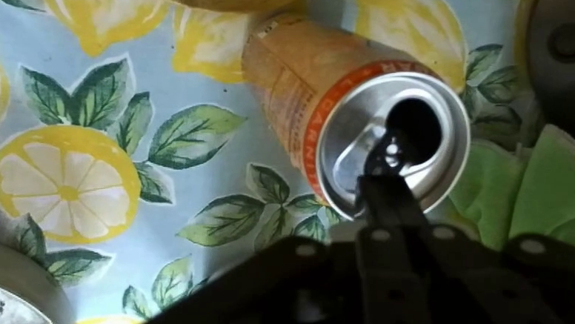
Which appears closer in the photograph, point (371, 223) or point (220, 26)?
point (371, 223)

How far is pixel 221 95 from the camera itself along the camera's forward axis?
0.313 meters

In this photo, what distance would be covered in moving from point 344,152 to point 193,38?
155 millimetres

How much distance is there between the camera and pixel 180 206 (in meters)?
0.334

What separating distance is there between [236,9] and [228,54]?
0.027 meters

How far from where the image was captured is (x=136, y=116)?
307 mm

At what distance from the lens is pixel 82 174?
0.312 metres

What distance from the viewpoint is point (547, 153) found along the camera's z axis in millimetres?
330

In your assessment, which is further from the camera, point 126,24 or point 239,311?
point 126,24

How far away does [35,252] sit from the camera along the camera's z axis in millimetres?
324

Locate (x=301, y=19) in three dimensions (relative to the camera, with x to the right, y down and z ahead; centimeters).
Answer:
(0.7, -7.3, 27.6)

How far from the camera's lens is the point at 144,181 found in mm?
323

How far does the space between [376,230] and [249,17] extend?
19.8 centimetres

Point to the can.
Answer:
[293,72]

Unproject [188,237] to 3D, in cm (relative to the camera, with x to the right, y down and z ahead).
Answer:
(-6.2, 4.7, 34.3)

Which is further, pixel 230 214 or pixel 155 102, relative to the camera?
pixel 230 214

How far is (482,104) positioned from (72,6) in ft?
0.831

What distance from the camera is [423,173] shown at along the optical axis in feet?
0.603
